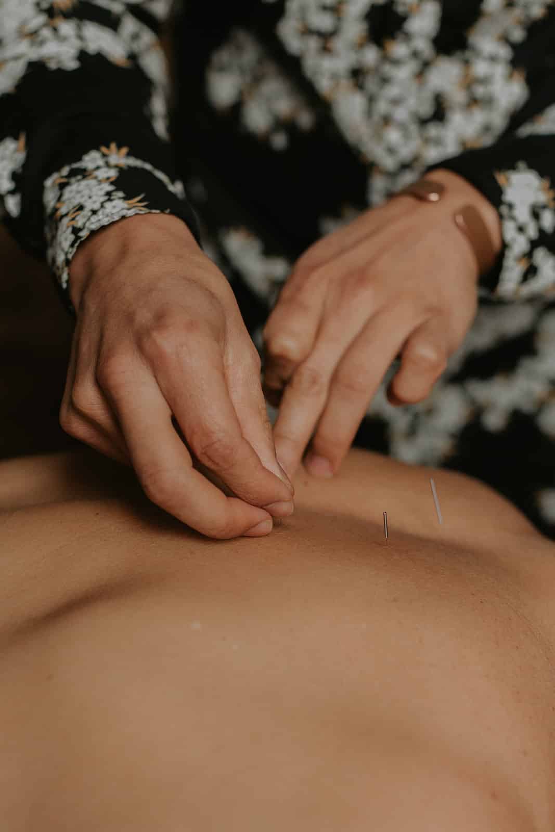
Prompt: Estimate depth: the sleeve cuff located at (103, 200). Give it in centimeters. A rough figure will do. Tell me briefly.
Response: Depth: 54 centimeters.

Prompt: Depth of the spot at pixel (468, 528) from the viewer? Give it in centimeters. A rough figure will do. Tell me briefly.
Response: 58 centimeters from the camera.

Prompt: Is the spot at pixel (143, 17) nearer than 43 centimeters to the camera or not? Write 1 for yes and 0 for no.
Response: 0

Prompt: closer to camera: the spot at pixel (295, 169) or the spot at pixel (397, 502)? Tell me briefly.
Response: That would be the spot at pixel (397, 502).

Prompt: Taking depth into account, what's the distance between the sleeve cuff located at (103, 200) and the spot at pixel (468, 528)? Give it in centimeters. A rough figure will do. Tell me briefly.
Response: Somewhere around 25 centimeters.

